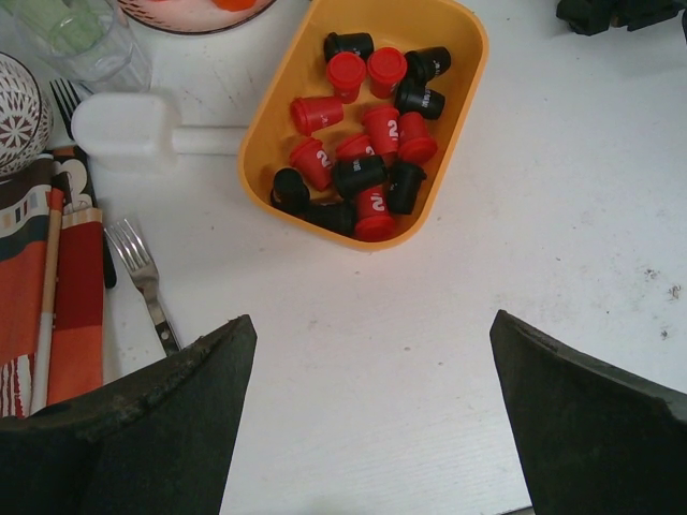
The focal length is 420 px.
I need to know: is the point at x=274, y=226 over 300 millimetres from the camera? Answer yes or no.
yes

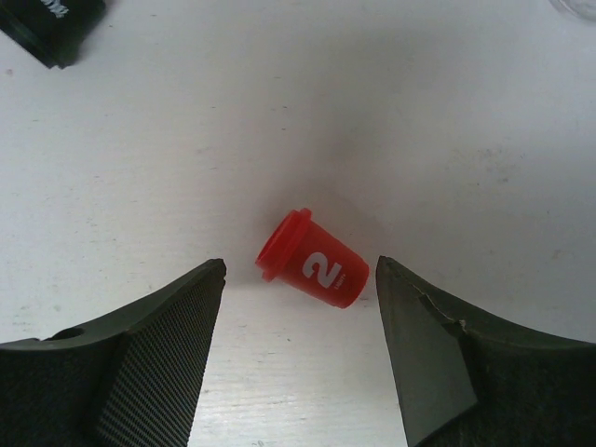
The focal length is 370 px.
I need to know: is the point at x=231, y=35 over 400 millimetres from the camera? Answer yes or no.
no

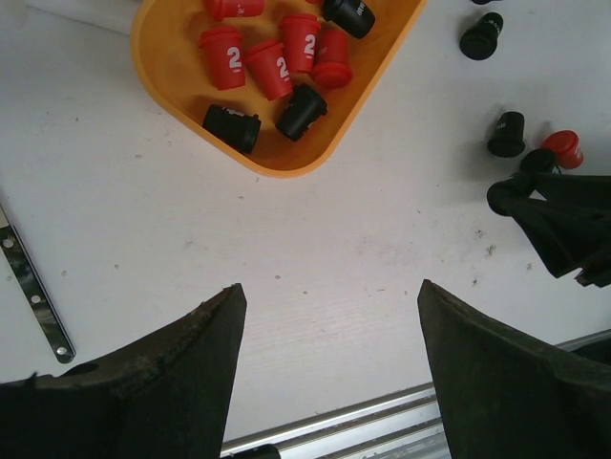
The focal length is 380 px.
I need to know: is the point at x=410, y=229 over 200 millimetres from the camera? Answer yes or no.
yes

